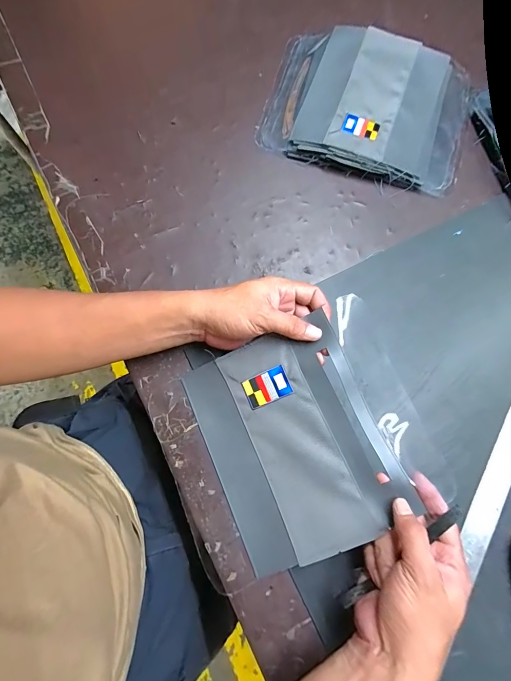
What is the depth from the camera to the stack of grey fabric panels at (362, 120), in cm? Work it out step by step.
Edges: (276, 76), (464, 126)
Physical span across the view ≈ 27.3 cm
Apparent span = sqrt((464 - 276)^2 + (126 - 76)^2) = 195 px
Focal length ≈ 340 px
Depth = focal length * physical span / apparent span = 340 * 27.3 / 195 = 47.6 cm
